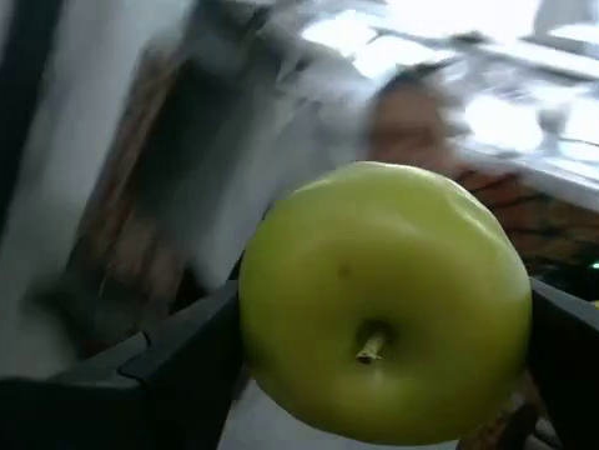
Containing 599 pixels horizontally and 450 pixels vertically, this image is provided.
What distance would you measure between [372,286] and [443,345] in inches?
0.78

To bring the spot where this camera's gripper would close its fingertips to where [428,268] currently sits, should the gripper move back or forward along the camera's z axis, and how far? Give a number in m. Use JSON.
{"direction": "back", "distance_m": 0.027}

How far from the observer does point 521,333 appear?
85 mm

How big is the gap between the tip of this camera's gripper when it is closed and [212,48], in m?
2.682

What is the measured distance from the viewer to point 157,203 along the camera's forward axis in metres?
2.470

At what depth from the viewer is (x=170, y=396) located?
7.1cm

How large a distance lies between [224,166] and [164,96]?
56.5 centimetres

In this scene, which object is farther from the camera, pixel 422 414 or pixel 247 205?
pixel 247 205

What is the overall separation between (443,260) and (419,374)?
0.086 ft

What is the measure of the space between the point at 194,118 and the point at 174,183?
1.326 ft

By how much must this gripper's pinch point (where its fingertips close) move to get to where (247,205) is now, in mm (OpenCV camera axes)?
(-315, -132, 2286)

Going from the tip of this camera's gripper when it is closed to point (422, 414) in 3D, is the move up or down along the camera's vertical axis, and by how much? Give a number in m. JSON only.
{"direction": "down", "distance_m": 0.021}

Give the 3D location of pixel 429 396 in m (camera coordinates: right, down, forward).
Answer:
(0.029, 0.038, 0.085)

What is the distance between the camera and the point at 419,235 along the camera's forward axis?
8.1 centimetres

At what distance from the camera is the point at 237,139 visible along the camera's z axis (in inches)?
95.82

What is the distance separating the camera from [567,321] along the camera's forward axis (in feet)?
0.250

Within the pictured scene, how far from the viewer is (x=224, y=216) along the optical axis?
94.73 inches

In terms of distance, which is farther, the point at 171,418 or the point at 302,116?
the point at 302,116

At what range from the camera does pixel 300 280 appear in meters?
0.086

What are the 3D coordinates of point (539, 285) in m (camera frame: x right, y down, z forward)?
(0.059, 0.015, 0.093)

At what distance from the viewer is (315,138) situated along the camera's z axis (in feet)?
7.752

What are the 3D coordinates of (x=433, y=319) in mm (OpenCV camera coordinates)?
(28, 20, 82)

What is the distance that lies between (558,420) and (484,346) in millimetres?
23

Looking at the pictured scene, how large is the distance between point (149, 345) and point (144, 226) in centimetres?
256.3

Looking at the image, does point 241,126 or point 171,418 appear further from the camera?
point 241,126
